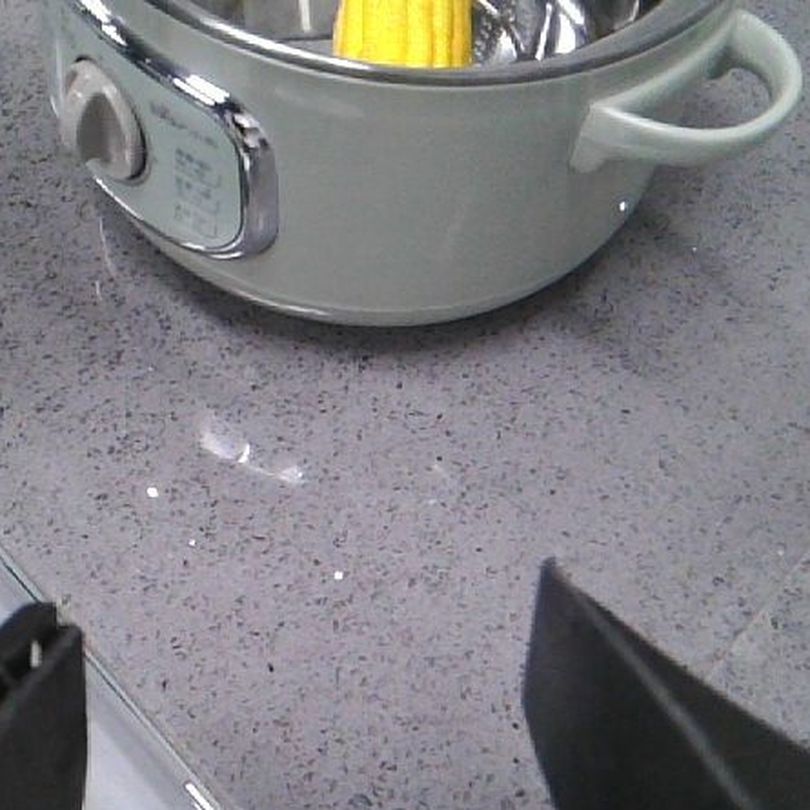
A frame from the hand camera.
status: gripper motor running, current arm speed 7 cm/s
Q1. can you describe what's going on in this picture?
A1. an electric cooking pot with a dial on the front sits on a speckled countertop, with a piece of corn poking up inside it. the dark fingers of a gripper show at the bottom corners, and there's nothing between them.

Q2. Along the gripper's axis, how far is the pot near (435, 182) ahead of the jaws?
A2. To be level with the pot near (435, 182), the gripper must still advance 7.2 inches.

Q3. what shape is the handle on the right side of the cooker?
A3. it's a rounded loop that curves out from the side.

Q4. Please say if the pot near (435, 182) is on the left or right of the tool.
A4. To bring the tool in line with the pot near (435, 182), nudge it right.

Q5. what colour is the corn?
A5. bright yellow

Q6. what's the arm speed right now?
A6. the arm speed is 7 cm/s.

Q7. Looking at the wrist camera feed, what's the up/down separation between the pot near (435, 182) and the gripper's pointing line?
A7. Looking through the wrist camera, the vertical separation between the gripper's forward line and the pot near (435, 182) is 1.6 inches up.

